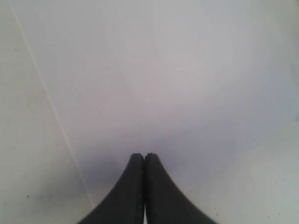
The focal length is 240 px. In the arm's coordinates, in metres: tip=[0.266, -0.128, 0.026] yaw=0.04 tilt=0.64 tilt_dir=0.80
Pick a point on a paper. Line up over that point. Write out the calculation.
Paper: pixel (156, 74)
Spot straight below the gripper: (132, 167)
Gap right in the image ≈ 0.015 m
Gap up in the image ≈ 0.052 m
Image right, in the arm's axes = (cos(yaw), sin(yaw)) = (cos(0.04), sin(0.04)) = (0.999, 0.040)
Image up, in the arm's axes = (-sin(yaw), cos(yaw)) = (-0.040, 0.999)
Move = gap right × image right + gap up × image up = 0.015 × (0.999, 0.040) + 0.052 × (-0.040, 0.999) = (0.013, 0.053) m
Target = tip + move = (0.266, -0.128) + (0.013, 0.053) = (0.279, -0.075) m
Length of the move = √(0.013² + 0.053²) = 0.055 m
Lined up to begin with (within 0.02 m)? 0.055 ≥ 0.02, so no
